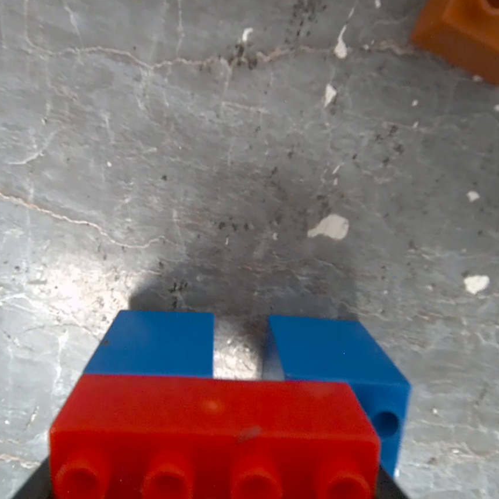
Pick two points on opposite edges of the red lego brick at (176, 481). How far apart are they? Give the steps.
Actual size ≈ 6.0 cm
Edges: (53, 477), (373, 488)
Apparent size = √((373 − 53)² + (488 − 477)²) = 320 px
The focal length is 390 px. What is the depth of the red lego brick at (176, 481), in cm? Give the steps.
Distance from the camera = focal length × actual size ÷ apparent size = 390 × 6.0 ÷ 320 = 7.3 cm
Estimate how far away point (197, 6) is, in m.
0.116
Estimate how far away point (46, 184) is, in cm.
12.8
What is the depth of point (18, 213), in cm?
13.0
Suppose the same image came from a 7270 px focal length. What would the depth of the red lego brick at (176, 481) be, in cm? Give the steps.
Distance from the camera = focal length × actual size ÷ apparent size = 7270 × 6.0 ÷ 320 = 136.3 cm
